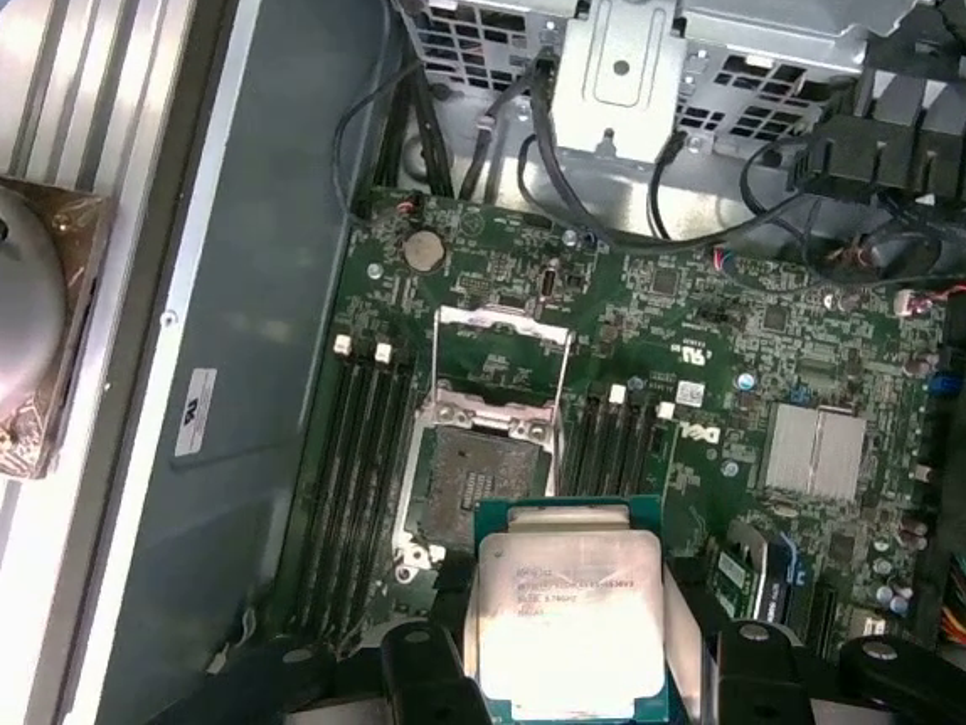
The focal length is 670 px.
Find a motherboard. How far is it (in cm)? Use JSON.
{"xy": [510, 359], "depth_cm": 33.7}
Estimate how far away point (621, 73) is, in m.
0.263
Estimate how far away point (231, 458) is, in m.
0.262
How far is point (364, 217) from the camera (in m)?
0.336
